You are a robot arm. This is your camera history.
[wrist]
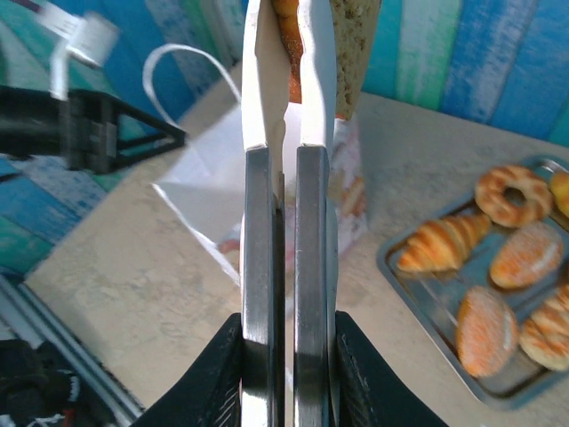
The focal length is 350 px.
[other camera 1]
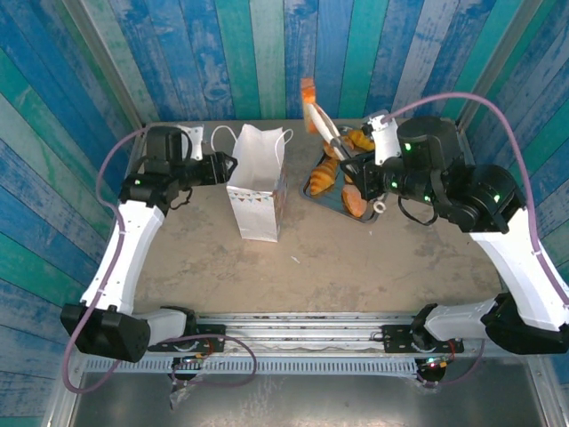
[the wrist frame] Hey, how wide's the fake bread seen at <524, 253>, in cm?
6.7 cm.
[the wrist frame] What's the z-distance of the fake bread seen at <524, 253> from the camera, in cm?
45.2 cm.
